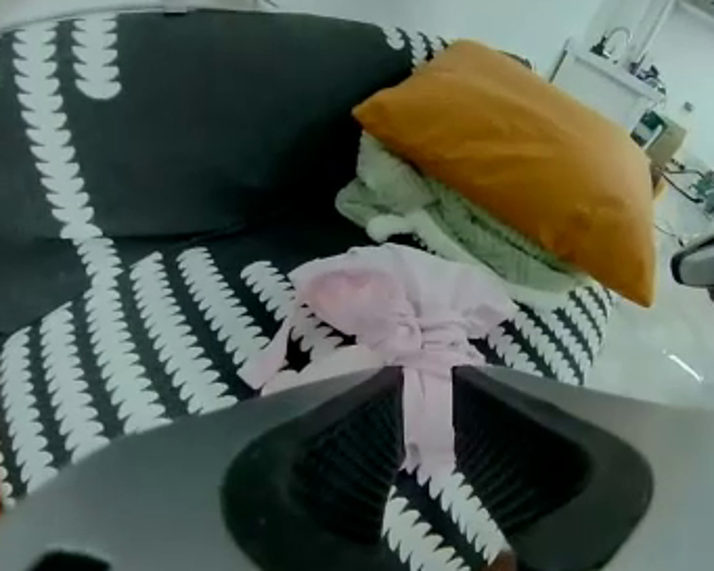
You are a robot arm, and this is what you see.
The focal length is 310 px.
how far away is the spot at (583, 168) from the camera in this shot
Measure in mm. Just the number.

349

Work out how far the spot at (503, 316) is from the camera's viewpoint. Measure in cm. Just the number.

35.9

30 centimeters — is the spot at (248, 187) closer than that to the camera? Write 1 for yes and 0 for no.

0

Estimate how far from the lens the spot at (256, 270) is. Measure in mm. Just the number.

452

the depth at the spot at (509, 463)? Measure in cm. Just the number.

7.4

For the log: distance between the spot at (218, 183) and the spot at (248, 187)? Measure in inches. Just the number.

1.9

